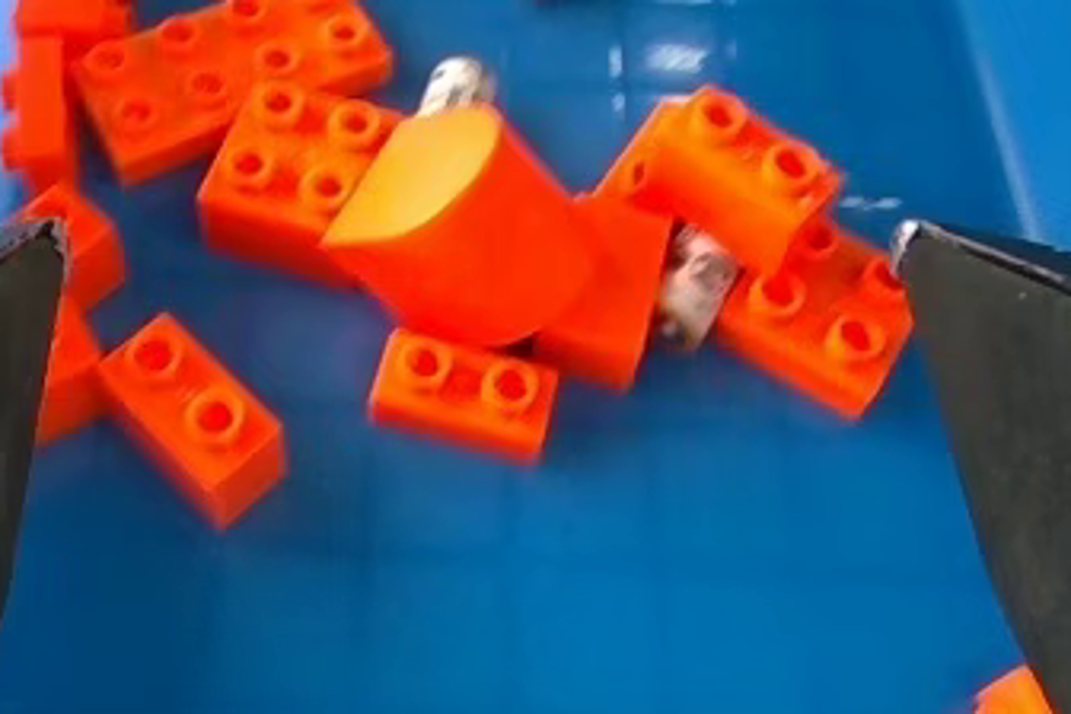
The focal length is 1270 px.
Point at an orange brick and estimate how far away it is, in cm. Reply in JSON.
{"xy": [199, 422], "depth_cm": 19.2}
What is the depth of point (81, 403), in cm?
20.3
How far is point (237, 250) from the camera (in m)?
0.224
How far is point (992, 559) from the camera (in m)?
0.089
